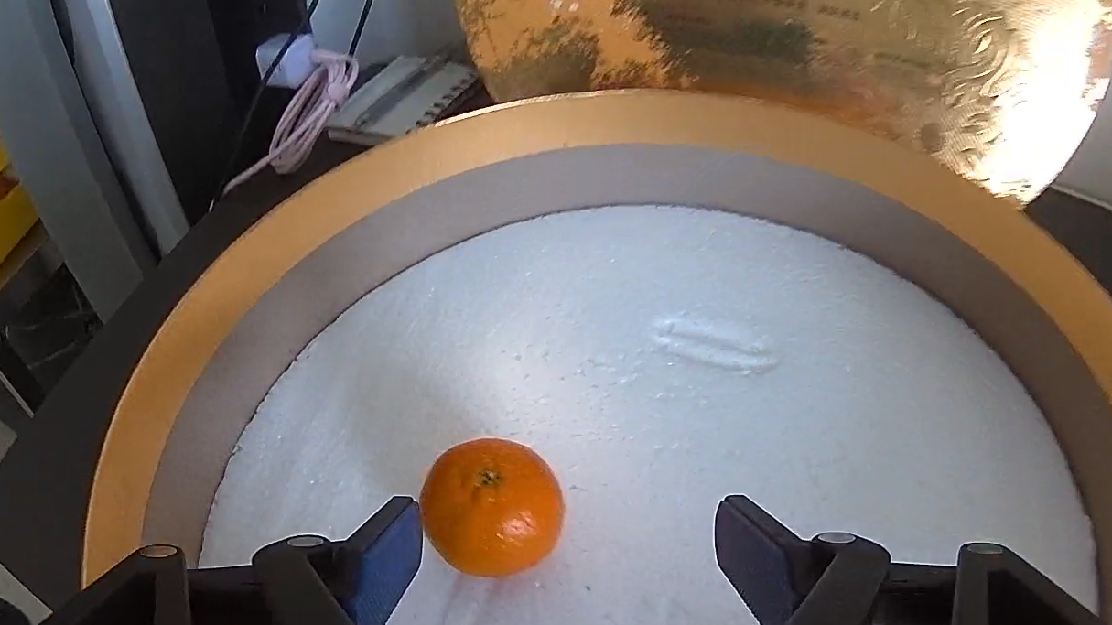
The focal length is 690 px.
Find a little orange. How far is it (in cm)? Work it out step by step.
Location: (492, 507)
Endpoints: (492, 437), (492, 577)
Span in pixels = 577 - 437 = 140 px
Actual span ≈ 4.4 cm
Distance = focal length × actual span / span in pixels = 690 × 4.4 / 140 = 21.7 cm
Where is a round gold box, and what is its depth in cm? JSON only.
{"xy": [135, 426], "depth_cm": 18.9}
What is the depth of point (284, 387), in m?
0.277
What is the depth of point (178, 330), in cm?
21.5
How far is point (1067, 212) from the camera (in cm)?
39.7
